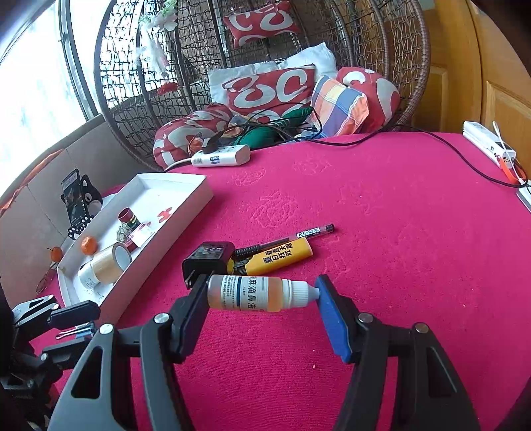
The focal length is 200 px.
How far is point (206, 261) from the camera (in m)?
0.120
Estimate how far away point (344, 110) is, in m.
0.364
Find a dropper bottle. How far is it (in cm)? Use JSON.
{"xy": [256, 293], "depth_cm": 10.0}
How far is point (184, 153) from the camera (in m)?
0.495
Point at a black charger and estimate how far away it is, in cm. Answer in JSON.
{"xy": [207, 262], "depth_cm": 12.0}
